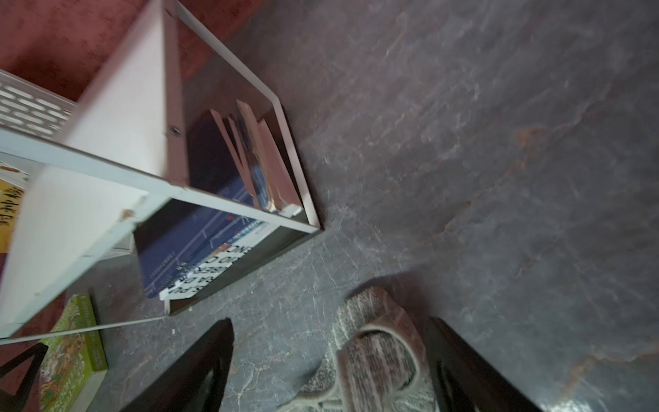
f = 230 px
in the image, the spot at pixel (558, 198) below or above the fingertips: above
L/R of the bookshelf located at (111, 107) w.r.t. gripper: left
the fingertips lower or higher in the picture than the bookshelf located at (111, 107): lower
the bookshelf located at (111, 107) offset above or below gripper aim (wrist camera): up: 7 centimetres
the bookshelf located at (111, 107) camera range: 21 centimetres
